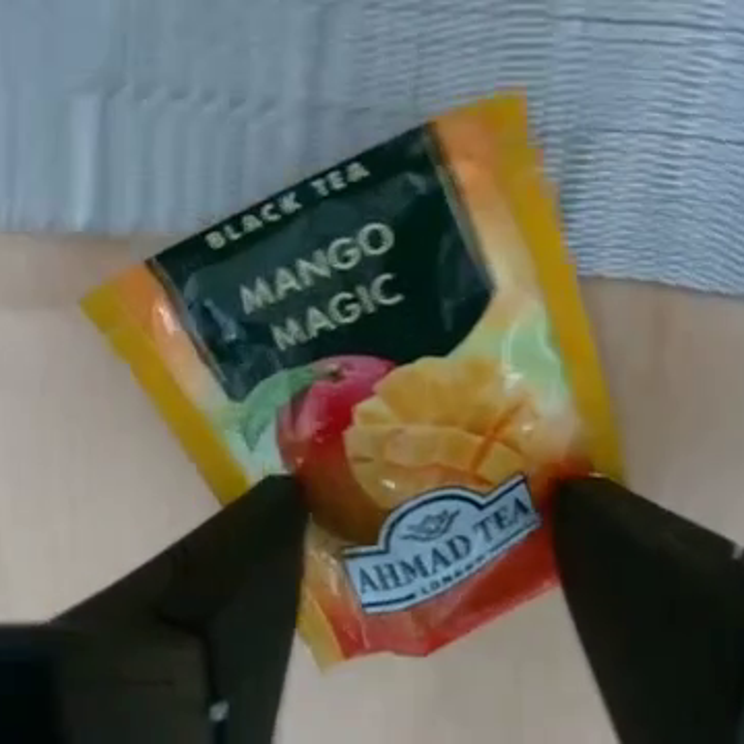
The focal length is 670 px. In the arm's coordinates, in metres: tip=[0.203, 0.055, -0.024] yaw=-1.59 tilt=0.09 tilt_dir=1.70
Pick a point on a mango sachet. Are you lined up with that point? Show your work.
Mango sachet: pixel (381, 373)
Going straight down, the gripper lands at: (434, 490)
Gap right in the image ≈ -0.008 m
Gap up in the image ≈ 0.025 m
Image right, in the arm's axes = (cos(yaw), sin(yaw)) = (cos(-1.59), sin(-1.59)) = (-0.019, -1.000)
Image up, in the arm's axes = (-sin(yaw), cos(yaw)) = (1.000, -0.019)
Move = gap right × image right + gap up × image up = -0.008 × (-0.019, -1.000) + 0.025 × (1.000, -0.019) = (0.025, 0.008) m
Goal = tip + move = (0.203, 0.055) + (0.025, 0.008) = (0.228, 0.063) m
Distance to move = √(0.025² + 0.008²) = 0.026 m
Lined up (within 0.02 m)? 0.026 ≥ 0.02, so no
